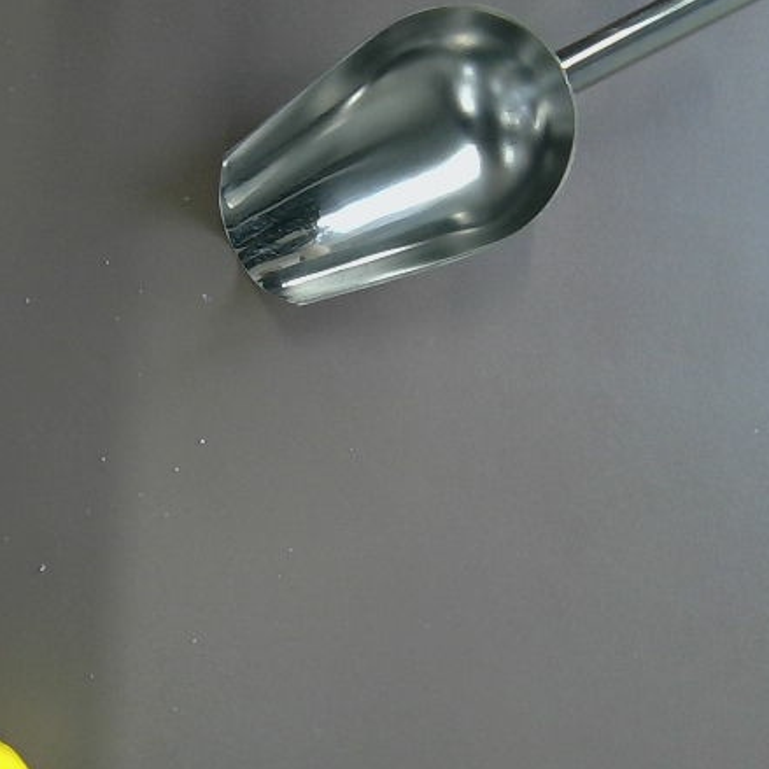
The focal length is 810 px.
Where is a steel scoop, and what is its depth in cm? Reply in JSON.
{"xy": [403, 158], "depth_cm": 33.0}
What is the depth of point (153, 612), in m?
0.351
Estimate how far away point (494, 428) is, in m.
0.362
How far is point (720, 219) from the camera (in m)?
0.369
